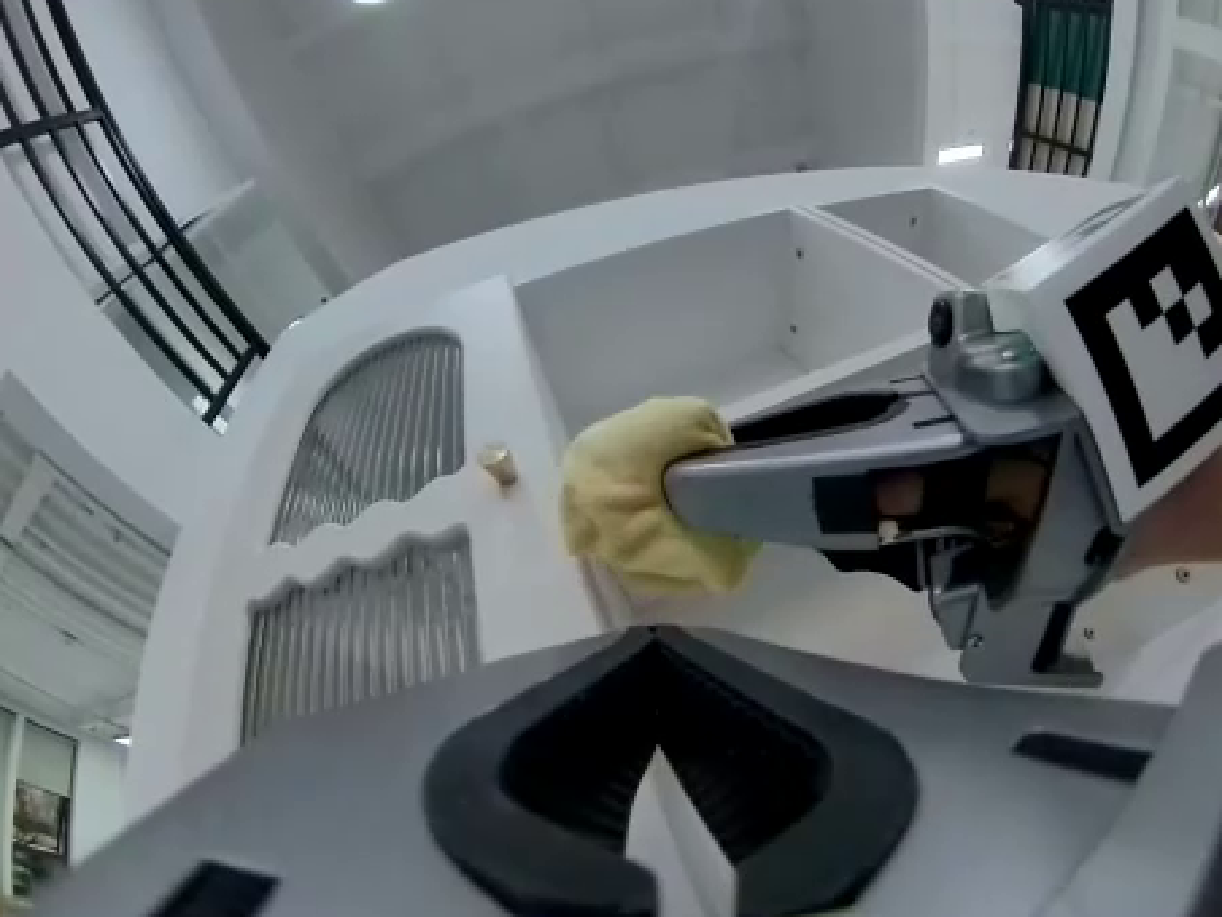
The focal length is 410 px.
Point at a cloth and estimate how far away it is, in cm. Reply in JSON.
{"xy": [635, 494], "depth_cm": 15.4}
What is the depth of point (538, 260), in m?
1.201
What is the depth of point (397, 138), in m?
2.357
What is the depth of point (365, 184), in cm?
246.6
